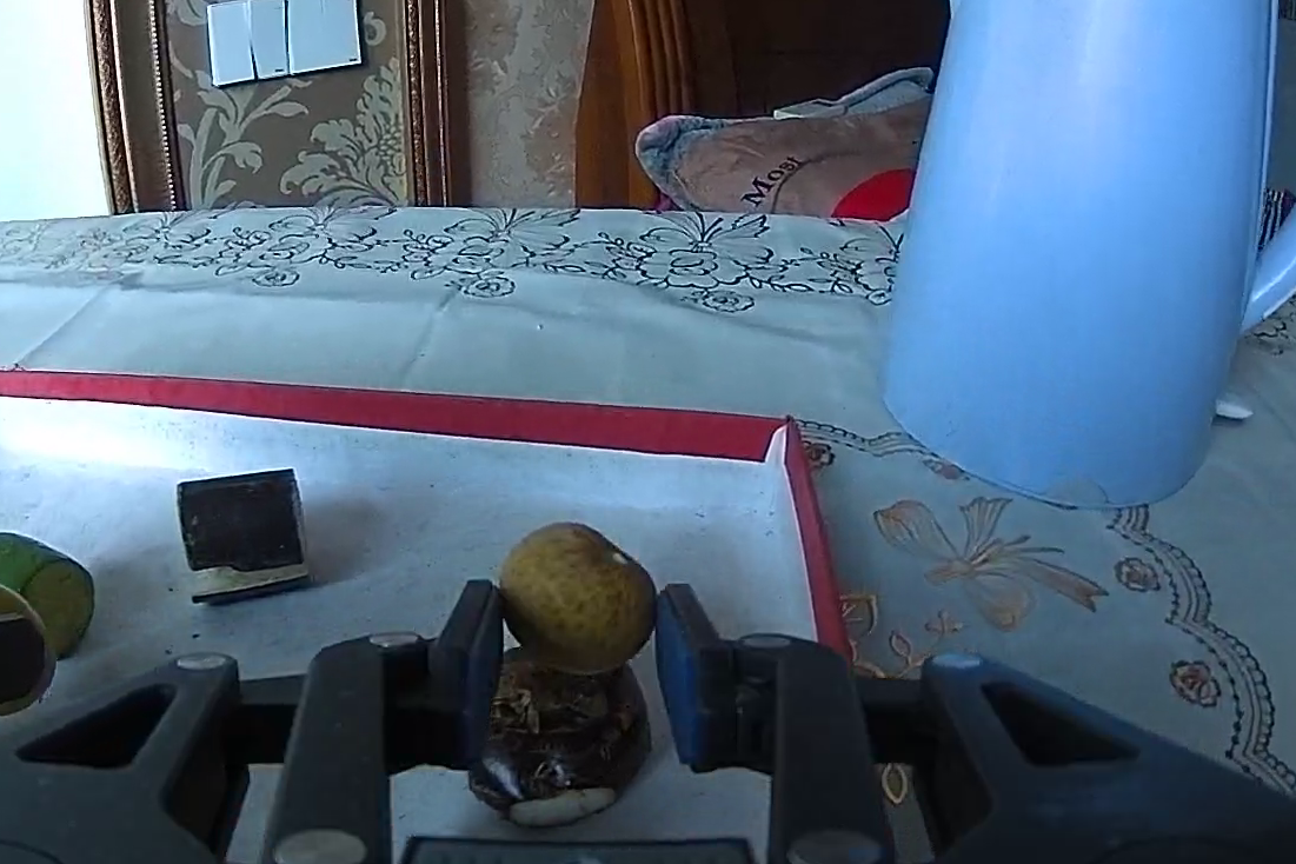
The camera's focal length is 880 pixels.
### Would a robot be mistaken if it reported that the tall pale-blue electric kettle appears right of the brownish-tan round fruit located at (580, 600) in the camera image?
no

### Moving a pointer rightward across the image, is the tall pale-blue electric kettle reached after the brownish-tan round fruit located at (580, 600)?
yes

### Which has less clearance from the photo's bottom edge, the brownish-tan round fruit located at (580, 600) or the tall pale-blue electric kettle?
the brownish-tan round fruit

